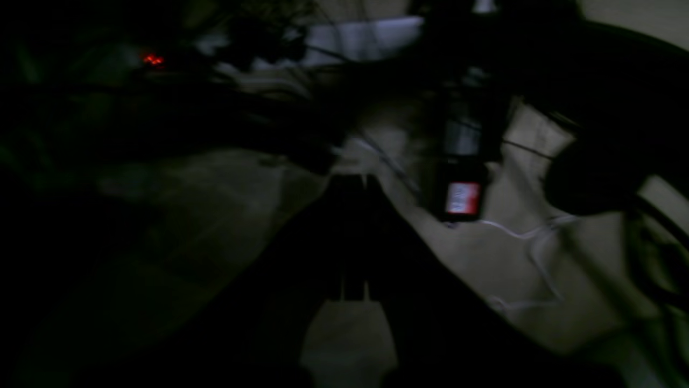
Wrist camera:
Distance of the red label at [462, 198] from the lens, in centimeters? about 60.5 centimeters
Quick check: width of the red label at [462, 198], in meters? about 0.064 meters
